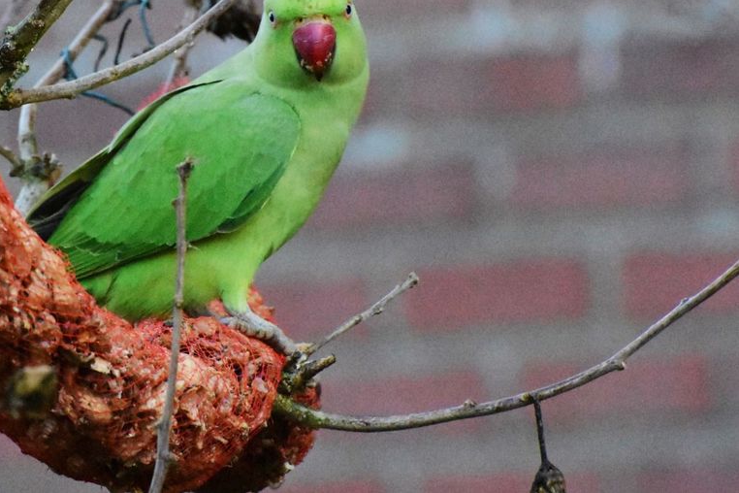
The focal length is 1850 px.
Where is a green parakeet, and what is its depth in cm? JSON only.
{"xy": [234, 159], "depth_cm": 86.7}
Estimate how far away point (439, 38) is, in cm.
118.6
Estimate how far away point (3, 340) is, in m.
0.62
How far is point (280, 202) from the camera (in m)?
0.87
